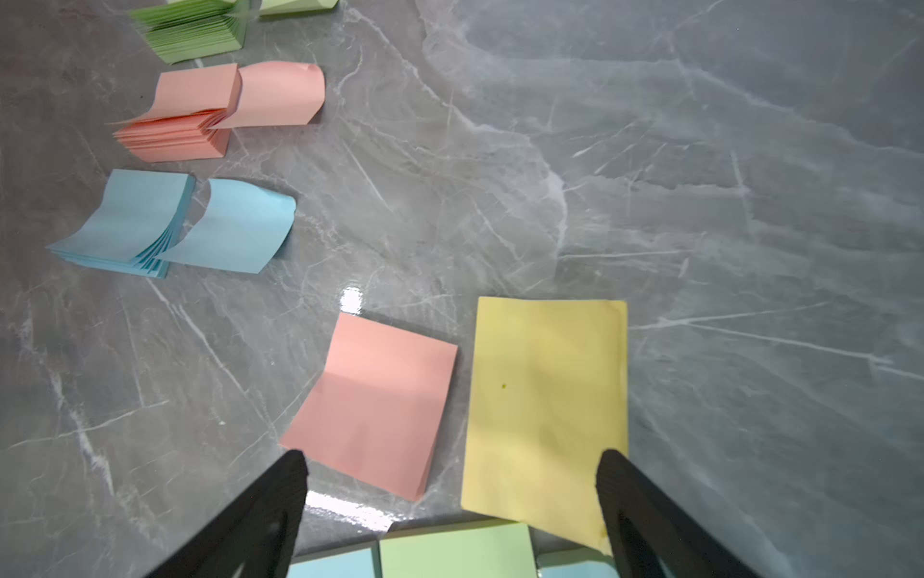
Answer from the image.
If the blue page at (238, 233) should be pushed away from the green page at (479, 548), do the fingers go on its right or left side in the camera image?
right
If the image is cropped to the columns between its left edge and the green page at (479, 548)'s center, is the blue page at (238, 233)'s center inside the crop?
yes
